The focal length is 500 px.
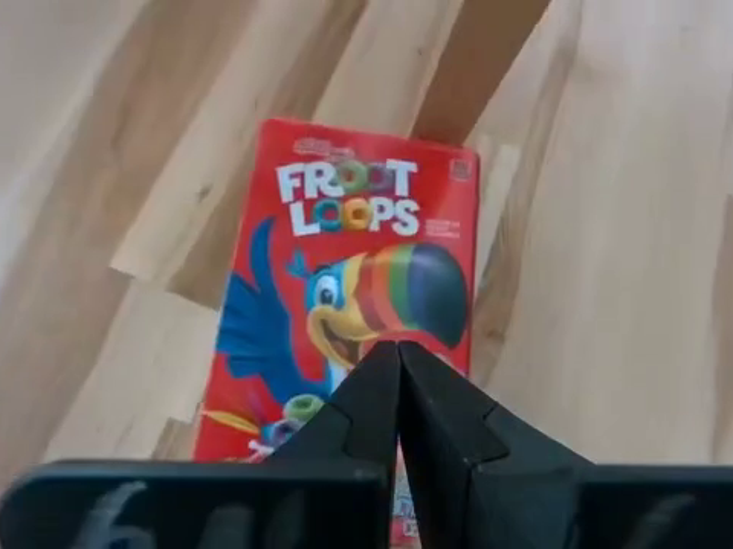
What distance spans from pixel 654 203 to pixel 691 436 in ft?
0.326

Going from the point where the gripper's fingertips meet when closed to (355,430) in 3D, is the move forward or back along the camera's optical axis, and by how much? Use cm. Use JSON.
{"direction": "back", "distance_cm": 4.5}

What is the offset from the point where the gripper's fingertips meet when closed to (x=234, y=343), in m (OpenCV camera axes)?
(-0.045, 0.000, 0.030)

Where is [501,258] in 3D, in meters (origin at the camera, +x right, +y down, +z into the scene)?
(0.056, -0.007, 0.205)

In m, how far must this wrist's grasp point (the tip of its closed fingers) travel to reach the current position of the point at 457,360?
0.042

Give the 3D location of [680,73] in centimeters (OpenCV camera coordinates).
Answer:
(15.4, -9.9, 24.5)

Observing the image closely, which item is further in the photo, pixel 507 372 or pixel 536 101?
pixel 536 101

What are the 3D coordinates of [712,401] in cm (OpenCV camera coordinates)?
(13.9, 5.1, 19.9)

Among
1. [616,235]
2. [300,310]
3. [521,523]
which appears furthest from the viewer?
[616,235]

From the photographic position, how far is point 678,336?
205 millimetres

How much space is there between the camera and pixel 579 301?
0.670 feet

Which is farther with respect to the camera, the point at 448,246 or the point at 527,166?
the point at 527,166

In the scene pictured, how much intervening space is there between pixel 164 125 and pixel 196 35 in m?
0.047

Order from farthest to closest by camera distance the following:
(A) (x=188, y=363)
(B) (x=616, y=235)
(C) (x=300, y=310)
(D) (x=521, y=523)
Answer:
(B) (x=616, y=235) → (A) (x=188, y=363) → (C) (x=300, y=310) → (D) (x=521, y=523)

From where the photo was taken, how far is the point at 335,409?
0.071 meters

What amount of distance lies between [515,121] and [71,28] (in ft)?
0.654

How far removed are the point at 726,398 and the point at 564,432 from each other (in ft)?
0.235

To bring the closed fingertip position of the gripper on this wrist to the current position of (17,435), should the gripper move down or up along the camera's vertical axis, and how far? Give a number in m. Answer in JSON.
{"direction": "down", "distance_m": 0.035}

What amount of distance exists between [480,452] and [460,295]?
0.310 feet

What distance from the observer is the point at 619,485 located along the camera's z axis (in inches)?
1.38

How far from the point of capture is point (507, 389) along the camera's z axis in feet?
0.624

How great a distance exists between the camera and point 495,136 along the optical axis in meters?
0.222

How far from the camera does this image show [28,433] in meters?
0.164

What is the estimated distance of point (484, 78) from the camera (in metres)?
0.147

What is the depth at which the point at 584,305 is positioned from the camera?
0.669ft

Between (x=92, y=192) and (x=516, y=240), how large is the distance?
0.172 metres

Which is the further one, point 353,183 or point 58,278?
point 58,278
